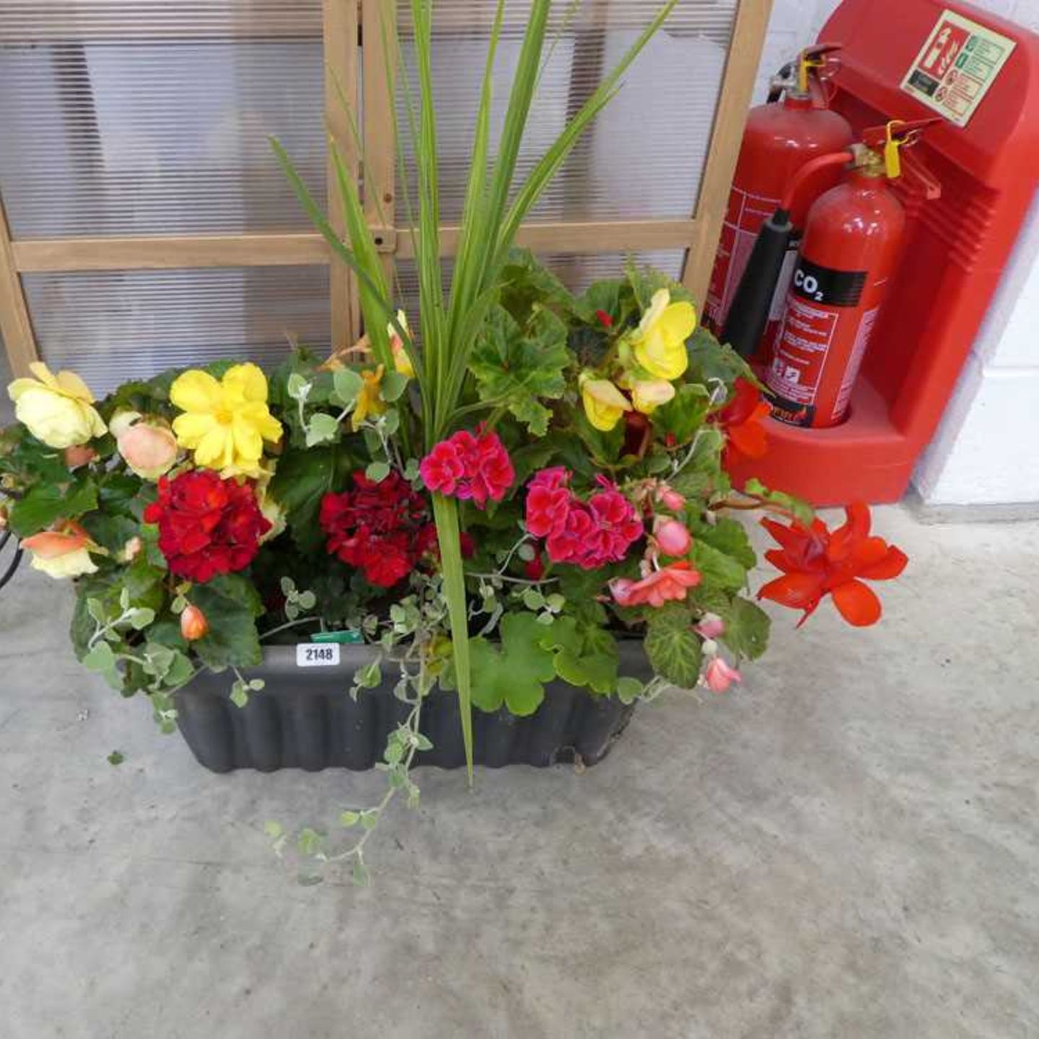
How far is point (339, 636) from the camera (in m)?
0.95
